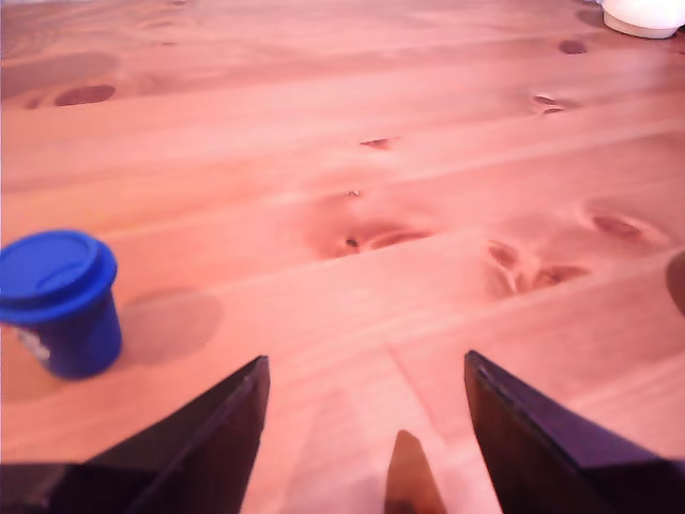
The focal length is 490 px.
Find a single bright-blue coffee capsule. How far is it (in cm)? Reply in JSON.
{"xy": [59, 301], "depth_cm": 13.1}
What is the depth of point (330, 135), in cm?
29.1
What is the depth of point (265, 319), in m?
0.181
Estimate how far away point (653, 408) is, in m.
0.162
